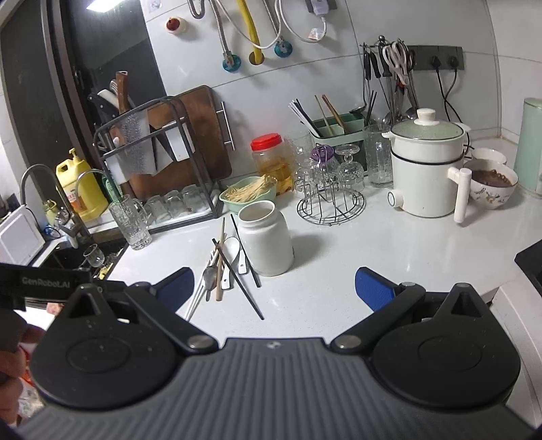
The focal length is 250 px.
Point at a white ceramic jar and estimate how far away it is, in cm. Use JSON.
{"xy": [264, 234], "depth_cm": 41.7}
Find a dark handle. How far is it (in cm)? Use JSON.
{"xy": [371, 55], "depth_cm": 57.7}
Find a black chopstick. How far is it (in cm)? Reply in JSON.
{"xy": [217, 246], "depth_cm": 54.2}
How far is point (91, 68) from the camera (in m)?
0.722
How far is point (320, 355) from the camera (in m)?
0.050
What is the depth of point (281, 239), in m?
0.437
